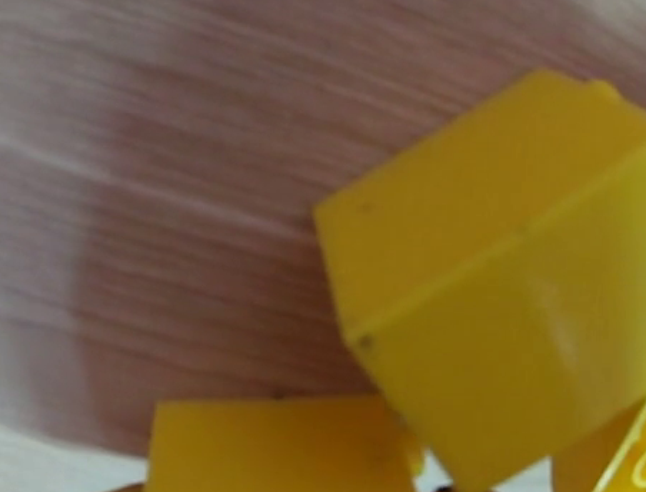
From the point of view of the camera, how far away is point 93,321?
8.6 centimetres

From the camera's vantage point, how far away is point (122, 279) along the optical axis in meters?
0.08

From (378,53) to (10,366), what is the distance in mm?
76

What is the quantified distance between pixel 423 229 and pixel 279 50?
0.096 feet

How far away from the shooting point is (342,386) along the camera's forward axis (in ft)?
0.32

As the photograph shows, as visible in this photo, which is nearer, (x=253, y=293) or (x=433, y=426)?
(x=433, y=426)

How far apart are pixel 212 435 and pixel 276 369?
1.5 cm

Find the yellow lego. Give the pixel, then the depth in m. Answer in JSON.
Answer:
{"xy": [293, 485], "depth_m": 0.079}

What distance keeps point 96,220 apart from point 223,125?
0.02 meters

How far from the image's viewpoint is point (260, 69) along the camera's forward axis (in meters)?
0.07

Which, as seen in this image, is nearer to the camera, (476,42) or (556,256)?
(556,256)

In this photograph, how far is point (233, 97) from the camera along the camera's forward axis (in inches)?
2.92

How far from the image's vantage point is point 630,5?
73mm

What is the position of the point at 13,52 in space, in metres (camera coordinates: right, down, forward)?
(-0.040, -0.025, 0.067)

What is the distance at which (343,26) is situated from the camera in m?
0.07

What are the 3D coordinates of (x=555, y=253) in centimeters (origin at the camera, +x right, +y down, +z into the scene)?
(2.2, 0.1, 5.4)

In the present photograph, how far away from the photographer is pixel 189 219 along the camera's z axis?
3.19 inches

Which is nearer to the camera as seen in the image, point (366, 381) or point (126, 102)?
point (126, 102)
